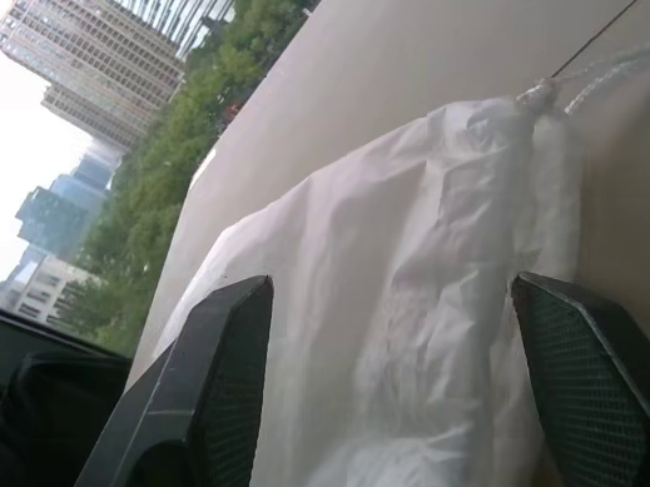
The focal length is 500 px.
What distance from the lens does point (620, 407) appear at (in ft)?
0.202

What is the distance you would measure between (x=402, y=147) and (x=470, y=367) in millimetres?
108

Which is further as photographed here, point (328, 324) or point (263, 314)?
point (328, 324)

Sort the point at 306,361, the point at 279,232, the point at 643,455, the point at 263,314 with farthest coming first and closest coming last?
the point at 279,232, the point at 306,361, the point at 263,314, the point at 643,455

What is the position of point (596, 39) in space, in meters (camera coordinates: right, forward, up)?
(0.085, 0.151, 0.064)

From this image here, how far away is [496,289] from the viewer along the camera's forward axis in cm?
10.2

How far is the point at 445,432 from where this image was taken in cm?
9.0

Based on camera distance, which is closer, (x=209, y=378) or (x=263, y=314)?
(x=209, y=378)

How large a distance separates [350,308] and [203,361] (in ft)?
0.347

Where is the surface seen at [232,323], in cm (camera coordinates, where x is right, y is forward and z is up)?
(-1.4, 7.4, -1.2)

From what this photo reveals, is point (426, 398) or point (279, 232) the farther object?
point (279, 232)

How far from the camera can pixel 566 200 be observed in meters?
0.110

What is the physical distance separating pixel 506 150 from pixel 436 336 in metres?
0.051

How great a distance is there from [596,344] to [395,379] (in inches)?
2.10

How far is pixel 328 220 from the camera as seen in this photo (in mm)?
200

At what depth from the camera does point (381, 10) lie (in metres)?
0.379

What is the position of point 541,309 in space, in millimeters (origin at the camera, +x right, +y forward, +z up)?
(38, 85, -12)

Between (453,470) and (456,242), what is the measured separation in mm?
50

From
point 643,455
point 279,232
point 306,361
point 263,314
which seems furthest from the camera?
point 279,232

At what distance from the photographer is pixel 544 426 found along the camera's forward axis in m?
0.082

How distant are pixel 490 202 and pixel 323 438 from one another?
3.15 inches

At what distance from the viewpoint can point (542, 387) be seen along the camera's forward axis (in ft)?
0.274

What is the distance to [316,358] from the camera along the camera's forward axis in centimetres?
16.7
